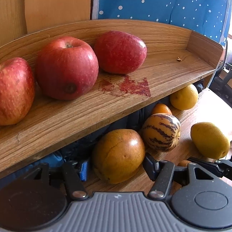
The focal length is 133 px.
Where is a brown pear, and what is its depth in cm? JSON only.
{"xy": [119, 155], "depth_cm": 12.2}
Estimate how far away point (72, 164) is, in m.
0.10
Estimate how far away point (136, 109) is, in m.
0.15
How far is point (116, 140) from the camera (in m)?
0.13
